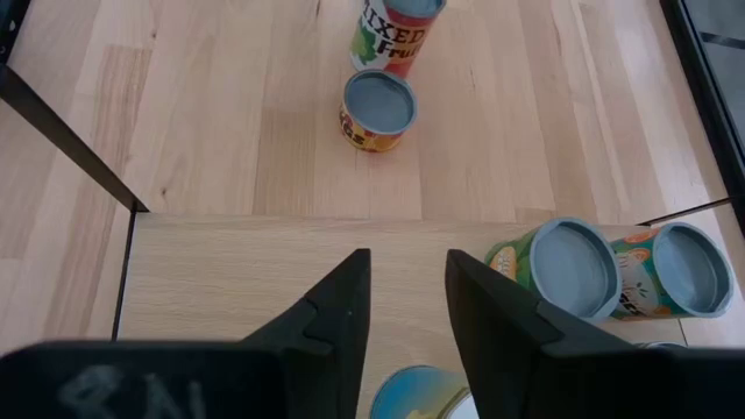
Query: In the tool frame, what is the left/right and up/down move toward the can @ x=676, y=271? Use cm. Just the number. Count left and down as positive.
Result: -19.1, 7.1
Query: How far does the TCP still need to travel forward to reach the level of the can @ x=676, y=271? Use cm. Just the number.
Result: 12.3
